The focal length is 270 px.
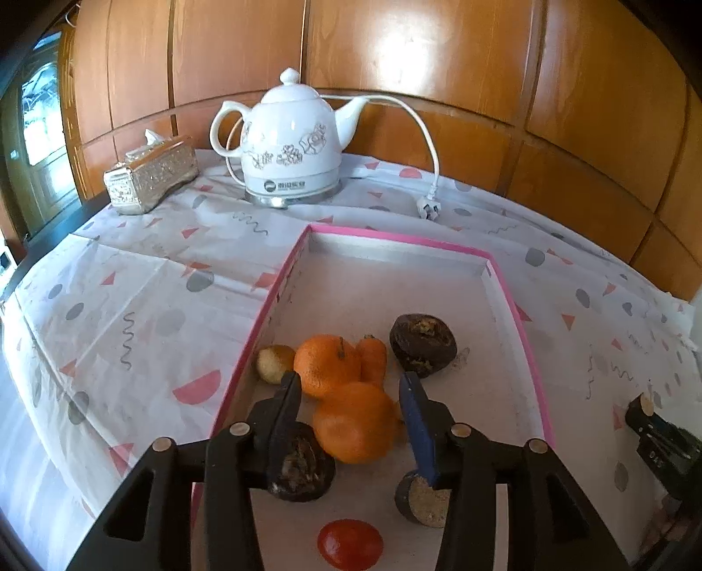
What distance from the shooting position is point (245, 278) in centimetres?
23.7

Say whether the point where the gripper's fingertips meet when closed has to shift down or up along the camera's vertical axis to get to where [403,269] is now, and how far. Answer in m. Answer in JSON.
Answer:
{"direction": "up", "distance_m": 0.070}

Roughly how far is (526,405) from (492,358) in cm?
5.1

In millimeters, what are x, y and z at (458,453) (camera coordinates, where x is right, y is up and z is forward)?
(33, -43, 66)

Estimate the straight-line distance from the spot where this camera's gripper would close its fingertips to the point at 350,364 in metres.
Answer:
0.015

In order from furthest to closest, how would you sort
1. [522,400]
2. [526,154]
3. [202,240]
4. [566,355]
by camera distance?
[526,154] > [202,240] > [566,355] > [522,400]

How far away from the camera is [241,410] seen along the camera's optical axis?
0.463 feet

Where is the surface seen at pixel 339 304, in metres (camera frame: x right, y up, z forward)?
(-0.007, 0.002, 0.218)

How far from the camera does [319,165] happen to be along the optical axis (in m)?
0.321

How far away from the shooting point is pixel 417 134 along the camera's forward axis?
0.382 m

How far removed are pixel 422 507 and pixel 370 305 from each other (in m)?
0.156

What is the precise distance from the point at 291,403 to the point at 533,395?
15.3cm

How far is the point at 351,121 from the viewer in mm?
313

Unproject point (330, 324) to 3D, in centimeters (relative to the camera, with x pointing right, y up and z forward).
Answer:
(-1.4, -1.4, 20.3)

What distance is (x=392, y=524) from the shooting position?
4.25 inches

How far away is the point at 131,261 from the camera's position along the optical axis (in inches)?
10.03

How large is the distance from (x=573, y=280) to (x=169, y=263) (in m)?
0.519

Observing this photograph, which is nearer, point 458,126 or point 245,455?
point 245,455

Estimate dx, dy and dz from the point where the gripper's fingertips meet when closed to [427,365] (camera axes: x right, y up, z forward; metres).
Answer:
(0.050, -0.003, 0.032)

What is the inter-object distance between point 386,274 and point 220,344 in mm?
156

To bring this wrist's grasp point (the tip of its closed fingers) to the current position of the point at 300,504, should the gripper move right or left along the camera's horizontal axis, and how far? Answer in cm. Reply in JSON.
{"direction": "left", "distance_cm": 2.5}

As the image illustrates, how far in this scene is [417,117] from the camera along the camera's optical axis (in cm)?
29.2

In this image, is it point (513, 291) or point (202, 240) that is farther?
point (202, 240)

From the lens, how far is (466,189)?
0.385 metres

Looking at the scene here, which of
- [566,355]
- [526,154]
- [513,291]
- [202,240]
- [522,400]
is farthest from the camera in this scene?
[526,154]

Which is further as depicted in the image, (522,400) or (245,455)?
(522,400)

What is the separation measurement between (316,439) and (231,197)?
14.55 inches
